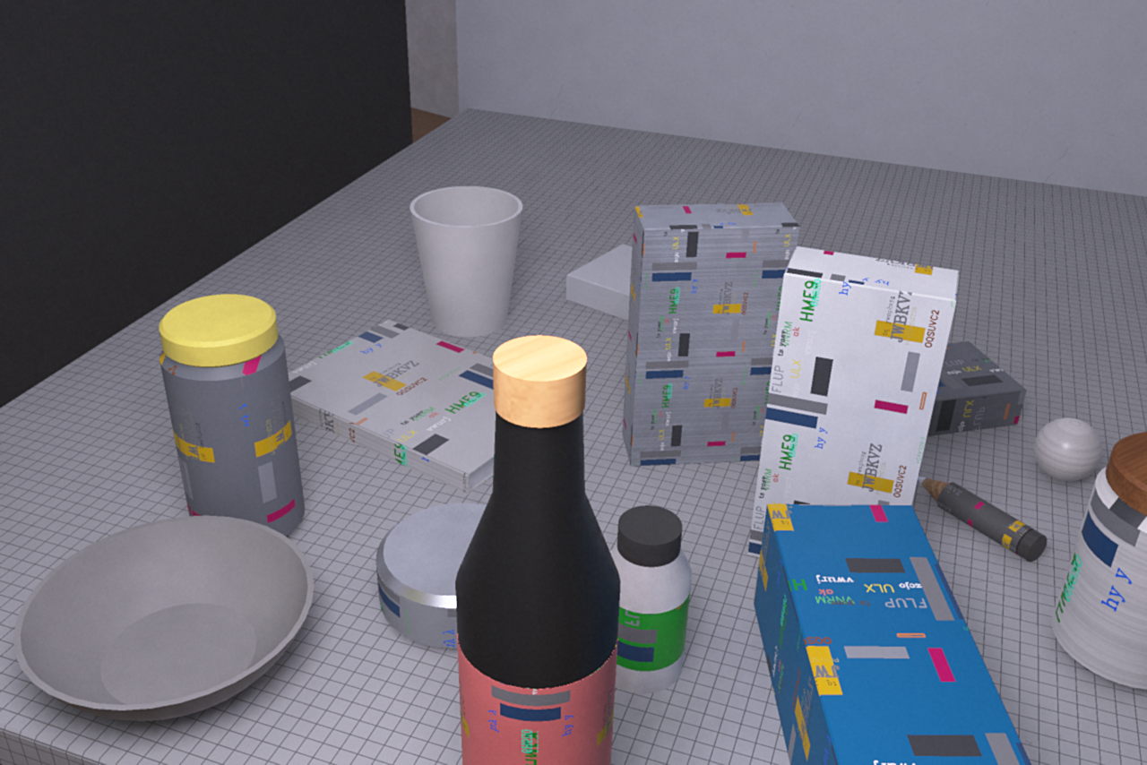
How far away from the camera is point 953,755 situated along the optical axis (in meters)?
0.425

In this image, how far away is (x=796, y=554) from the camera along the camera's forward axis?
52.8cm

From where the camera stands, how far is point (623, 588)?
51.2cm

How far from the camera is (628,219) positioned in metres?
1.071

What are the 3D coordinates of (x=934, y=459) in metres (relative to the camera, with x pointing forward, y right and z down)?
(0.722, 0.235, 0.051)

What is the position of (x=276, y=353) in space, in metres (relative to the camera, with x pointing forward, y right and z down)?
(0.585, -0.157, -0.015)

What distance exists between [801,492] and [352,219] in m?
0.602

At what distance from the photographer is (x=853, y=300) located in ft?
1.767

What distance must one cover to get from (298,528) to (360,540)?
39 millimetres

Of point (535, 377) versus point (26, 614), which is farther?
point (26, 614)

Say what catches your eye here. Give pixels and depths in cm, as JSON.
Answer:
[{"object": "marker", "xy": [987, 519], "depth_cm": 64.4}, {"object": "bottle", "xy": [651, 599], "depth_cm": 50.9}]

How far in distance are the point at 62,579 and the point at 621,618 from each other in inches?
11.03

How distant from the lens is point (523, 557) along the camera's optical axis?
0.370 meters

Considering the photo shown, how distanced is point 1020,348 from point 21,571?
2.326 feet

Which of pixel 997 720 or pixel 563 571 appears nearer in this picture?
pixel 563 571

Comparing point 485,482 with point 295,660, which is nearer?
point 295,660

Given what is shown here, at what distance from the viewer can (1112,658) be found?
21.29 inches

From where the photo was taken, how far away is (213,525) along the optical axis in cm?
59.0
